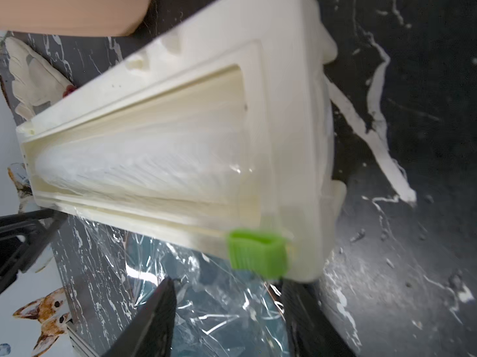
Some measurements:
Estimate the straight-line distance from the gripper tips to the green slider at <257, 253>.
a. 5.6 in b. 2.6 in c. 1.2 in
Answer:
c.
